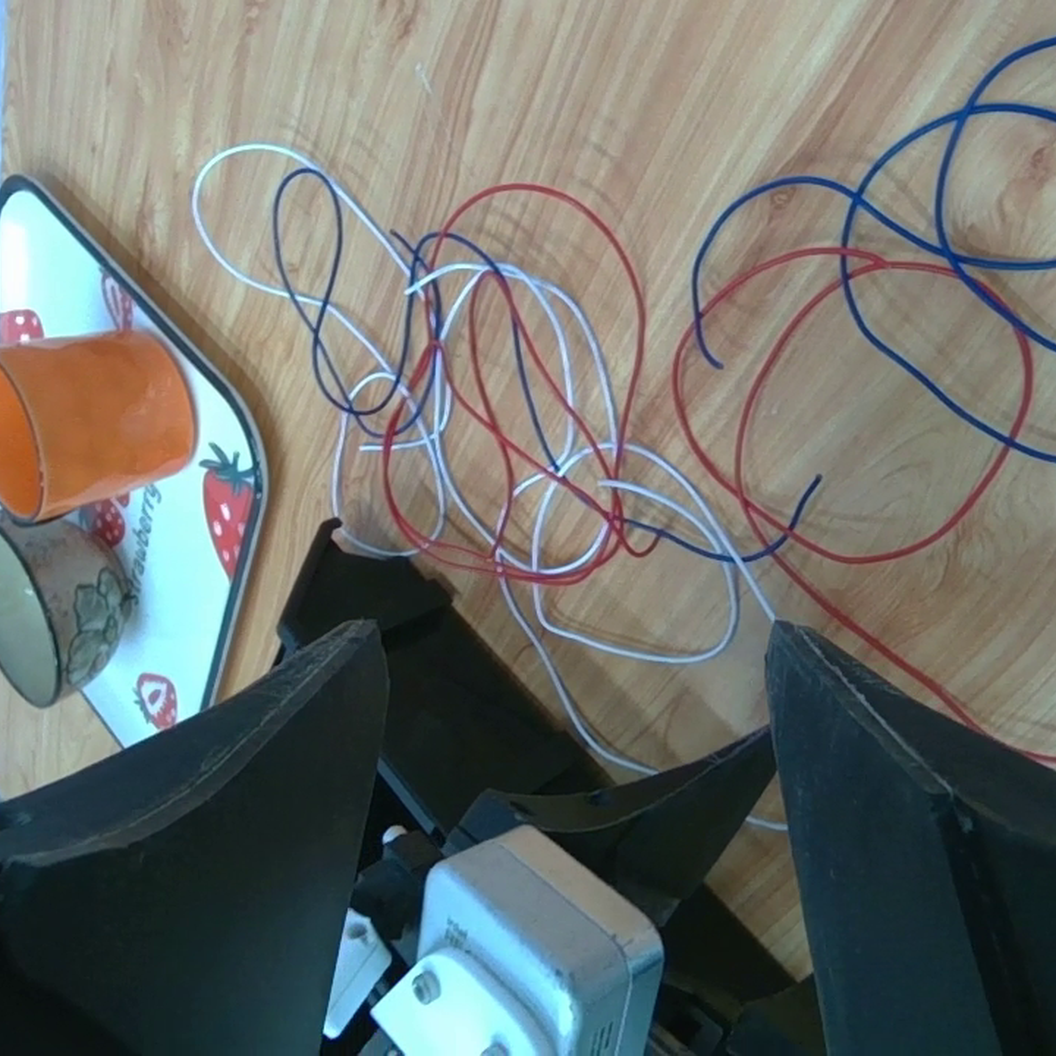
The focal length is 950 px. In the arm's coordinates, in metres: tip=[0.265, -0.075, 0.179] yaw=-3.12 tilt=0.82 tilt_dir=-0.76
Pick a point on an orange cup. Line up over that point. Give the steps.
Orange cup: at (69, 401)
Spot straight below the gripper: (929, 429)
Offset right in the picture ≈ -0.384 m
Offset up in the picture ≈ -0.025 m (as if seen from straight overhead; perspective puts the point's pixel above the landing spot)
Picture right, in the arm's axes = (cos(yaw), sin(yaw)) = (cos(-3.12), sin(-3.12)) = (-1.000, -0.022)
Picture up, in the arm's axes = (-sin(yaw), cos(yaw)) = (0.022, -1.000)
Move = offset right * picture right + offset up * picture up = -0.384 * (-1.000, -0.022) + (-0.025) * (0.022, -1.000) = (0.383, 0.033) m
Target = tip + move = (0.265, -0.075) + (0.383, 0.033) = (0.648, -0.042) m
Distance to move = sqrt(0.383^2 + 0.033^2) = 0.384 m
Lined up before moving (within 0.02 m)? 0.384 >= 0.02, so no
